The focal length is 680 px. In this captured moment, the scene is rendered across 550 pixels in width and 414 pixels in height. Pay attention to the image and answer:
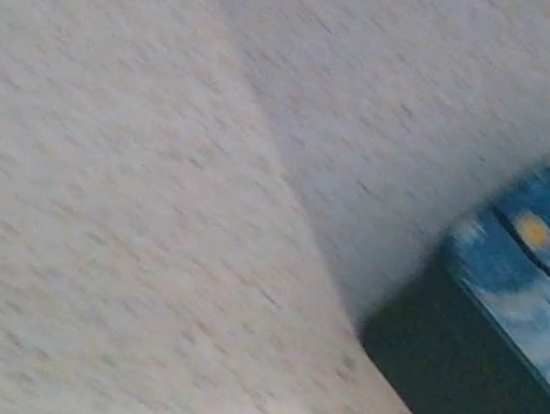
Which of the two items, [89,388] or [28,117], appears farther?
[28,117]

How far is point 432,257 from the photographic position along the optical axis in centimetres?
21.7

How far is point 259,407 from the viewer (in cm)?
24.8

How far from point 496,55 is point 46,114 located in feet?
0.82

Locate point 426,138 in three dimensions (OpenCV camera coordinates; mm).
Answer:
(76, -34, 342)

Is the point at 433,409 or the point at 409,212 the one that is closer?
the point at 433,409

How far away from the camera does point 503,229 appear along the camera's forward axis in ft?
0.73

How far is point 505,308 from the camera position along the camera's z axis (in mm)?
208

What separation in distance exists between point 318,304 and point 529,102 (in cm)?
18.9

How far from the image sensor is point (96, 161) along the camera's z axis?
28.1 cm

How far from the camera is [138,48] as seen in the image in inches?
12.53

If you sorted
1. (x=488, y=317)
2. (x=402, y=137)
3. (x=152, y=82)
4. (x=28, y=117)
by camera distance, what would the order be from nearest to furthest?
1. (x=488, y=317)
2. (x=28, y=117)
3. (x=152, y=82)
4. (x=402, y=137)

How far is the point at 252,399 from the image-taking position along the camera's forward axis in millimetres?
249

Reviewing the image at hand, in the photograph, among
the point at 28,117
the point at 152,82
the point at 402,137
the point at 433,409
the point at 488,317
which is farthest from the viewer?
the point at 402,137

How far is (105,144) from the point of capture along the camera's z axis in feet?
0.94

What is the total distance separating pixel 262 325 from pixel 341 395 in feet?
0.13

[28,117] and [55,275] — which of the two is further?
[28,117]

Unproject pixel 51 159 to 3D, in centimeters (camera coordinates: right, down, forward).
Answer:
(-9.0, -1.9, 27.6)

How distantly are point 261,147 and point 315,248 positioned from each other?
5.4 centimetres

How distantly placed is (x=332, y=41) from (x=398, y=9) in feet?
0.18

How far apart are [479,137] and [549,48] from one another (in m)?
0.10

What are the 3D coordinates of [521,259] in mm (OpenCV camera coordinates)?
(80, 17, 220)

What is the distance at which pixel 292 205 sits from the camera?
0.30 meters
